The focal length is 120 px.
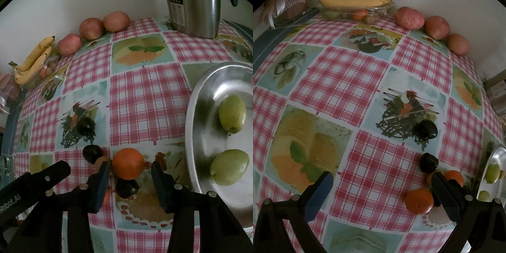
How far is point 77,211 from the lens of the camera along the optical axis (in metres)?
0.051

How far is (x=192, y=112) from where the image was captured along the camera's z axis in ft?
0.355

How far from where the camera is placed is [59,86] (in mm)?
253

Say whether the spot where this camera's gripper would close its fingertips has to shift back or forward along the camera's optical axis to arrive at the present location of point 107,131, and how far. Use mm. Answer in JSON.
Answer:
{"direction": "forward", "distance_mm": 44}

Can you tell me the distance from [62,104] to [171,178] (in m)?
0.242

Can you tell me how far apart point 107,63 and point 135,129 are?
0.492 ft

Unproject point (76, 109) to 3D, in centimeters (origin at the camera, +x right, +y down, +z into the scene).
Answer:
(-9.1, -3.2, 20.6)

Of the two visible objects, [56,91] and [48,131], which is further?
[56,91]

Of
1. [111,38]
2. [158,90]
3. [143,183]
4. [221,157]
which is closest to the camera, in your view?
[221,157]

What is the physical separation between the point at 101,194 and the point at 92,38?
1.236 feet

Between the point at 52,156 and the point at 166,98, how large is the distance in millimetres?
227

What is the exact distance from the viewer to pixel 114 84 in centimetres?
19.2

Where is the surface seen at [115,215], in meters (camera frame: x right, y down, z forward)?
(-0.016, 0.121, 0.129)

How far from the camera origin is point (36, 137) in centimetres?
23.4

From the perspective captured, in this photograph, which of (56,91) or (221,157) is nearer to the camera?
(221,157)

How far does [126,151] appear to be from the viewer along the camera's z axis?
12.5cm

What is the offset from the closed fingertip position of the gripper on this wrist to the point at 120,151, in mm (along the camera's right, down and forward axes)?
(-11, -17, 4)

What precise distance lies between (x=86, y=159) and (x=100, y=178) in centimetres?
7.4

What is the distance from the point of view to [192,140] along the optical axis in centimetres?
10.1

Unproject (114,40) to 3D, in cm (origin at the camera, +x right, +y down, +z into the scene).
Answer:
(-3.0, -21.6, 24.0)

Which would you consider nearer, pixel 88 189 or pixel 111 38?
pixel 88 189

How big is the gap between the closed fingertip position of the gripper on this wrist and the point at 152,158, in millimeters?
31

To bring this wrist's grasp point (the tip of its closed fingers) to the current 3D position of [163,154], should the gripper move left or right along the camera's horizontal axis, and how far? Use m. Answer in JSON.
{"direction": "right", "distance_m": 0.040}

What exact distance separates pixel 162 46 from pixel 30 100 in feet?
1.368

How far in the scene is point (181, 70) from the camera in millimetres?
160

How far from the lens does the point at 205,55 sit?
153 mm

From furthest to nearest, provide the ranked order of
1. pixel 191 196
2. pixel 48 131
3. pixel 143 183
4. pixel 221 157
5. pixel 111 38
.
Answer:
pixel 111 38 → pixel 48 131 → pixel 143 183 → pixel 221 157 → pixel 191 196
